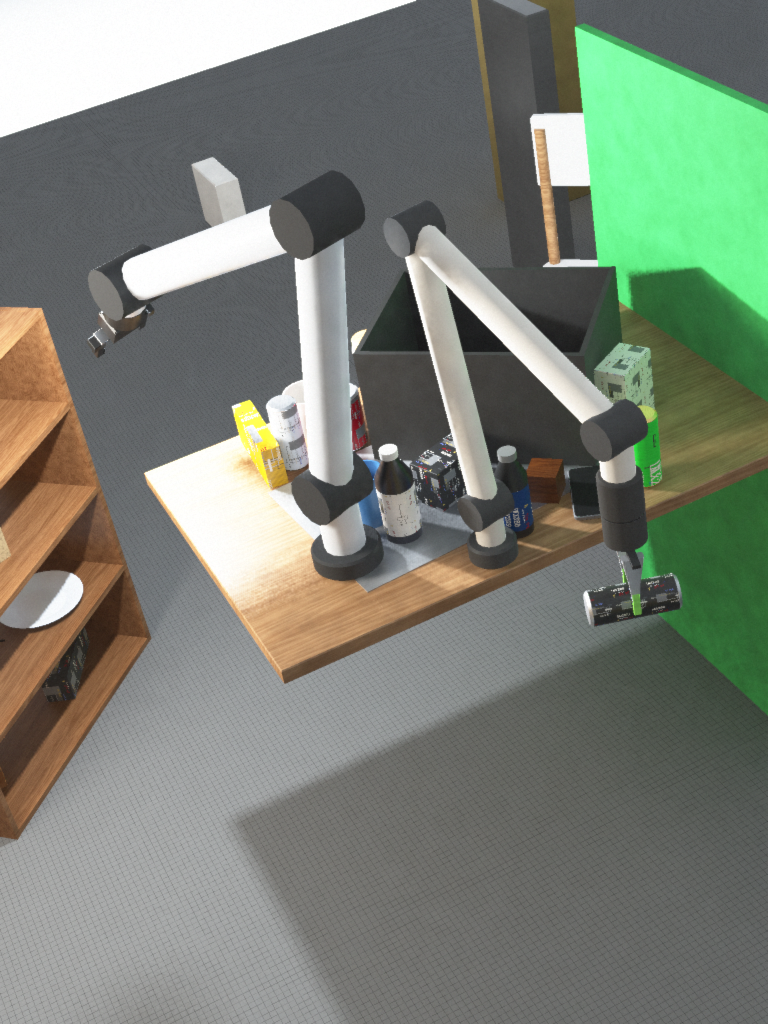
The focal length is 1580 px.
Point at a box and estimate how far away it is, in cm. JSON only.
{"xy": [260, 444], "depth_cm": 278.3}
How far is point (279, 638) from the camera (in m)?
2.47
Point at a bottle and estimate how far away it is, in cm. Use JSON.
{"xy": [397, 497], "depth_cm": 255.6}
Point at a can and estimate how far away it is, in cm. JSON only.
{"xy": [622, 604], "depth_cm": 224.9}
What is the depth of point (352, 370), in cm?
464.6
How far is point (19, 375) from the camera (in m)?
3.38
